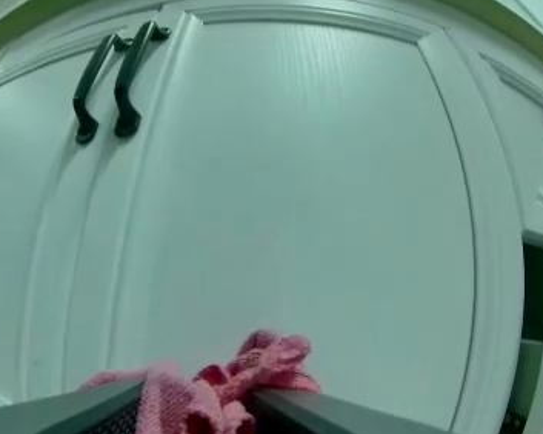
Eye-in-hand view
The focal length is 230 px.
i need the depth for the spot at pixel (46, 96)
Roughly is fine. Answer in a sentence.
Its depth is about 155 millimetres.
I need to know if the spot at pixel (371, 276) is closer than 60 millimetres to the camera. (yes/no)
no
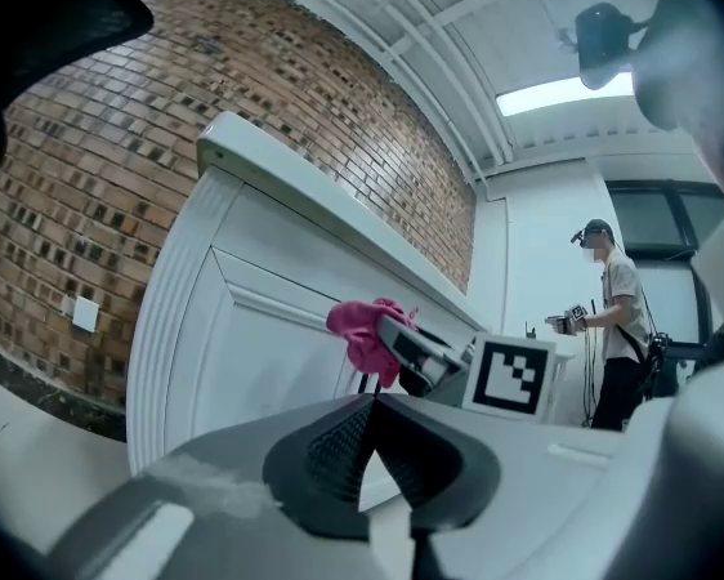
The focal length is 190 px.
i need the depth for the spot at pixel (329, 201)
Roughly is fine. Answer in a sentence.
Its depth is about 239 millimetres.
I need to know if the spot at pixel (427, 317) is closer than 210 millimetres to the camera. (yes/no)
no
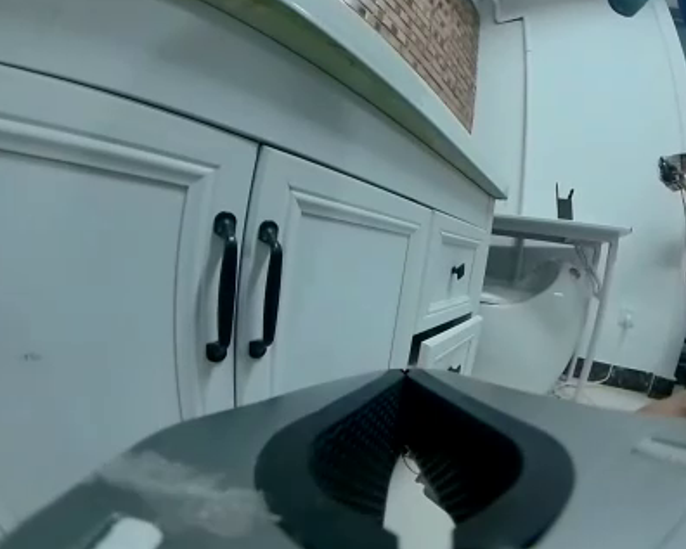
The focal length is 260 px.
i need the depth for the spot at pixel (155, 208)
Roughly is fine. Answer in a sentence.
Its depth is about 172 millimetres.
I need to know if the spot at pixel (186, 369) is closer than 400 millimetres to the camera. (yes/no)
yes
